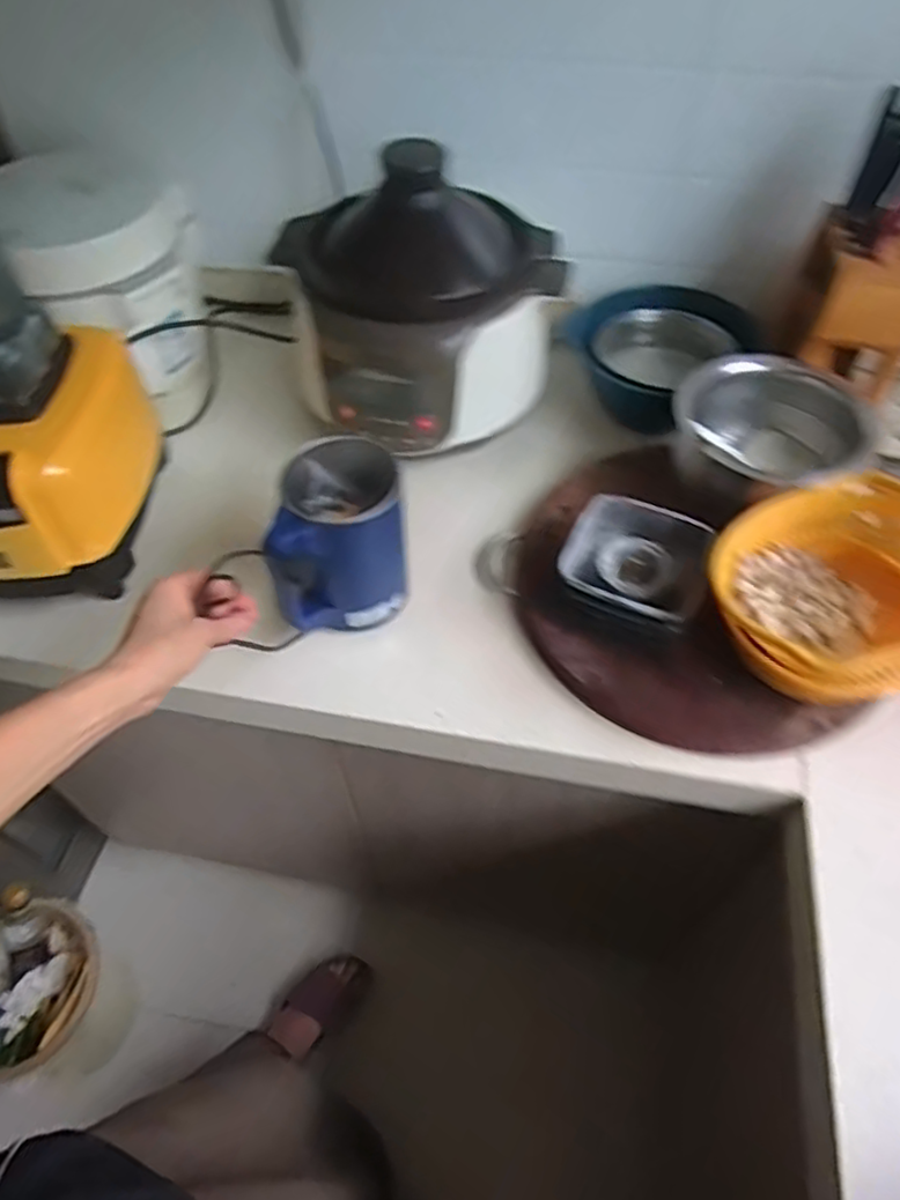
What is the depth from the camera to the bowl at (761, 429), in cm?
70.6
